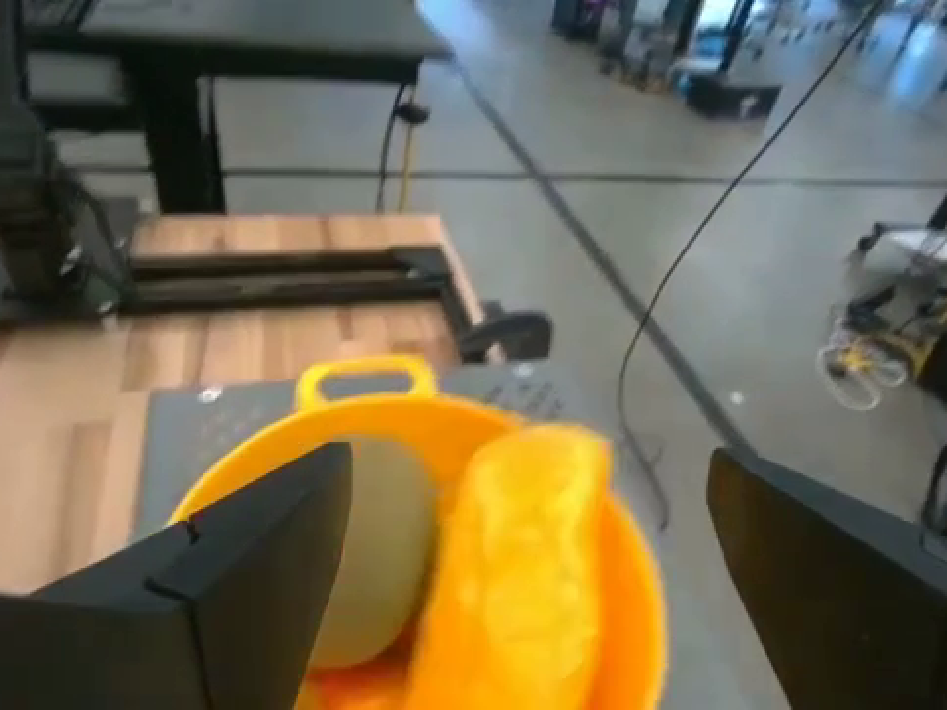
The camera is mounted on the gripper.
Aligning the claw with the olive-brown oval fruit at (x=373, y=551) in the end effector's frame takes 0.046 meters to the left and 0.075 meters down.
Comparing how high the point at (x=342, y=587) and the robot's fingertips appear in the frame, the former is lower.
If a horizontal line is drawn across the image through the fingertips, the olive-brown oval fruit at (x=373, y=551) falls below it.
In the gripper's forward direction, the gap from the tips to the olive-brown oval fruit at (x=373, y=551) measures 0.076 meters.
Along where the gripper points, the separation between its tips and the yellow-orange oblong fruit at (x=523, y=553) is 0.056 meters.
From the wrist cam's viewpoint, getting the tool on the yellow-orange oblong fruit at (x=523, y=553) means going down.
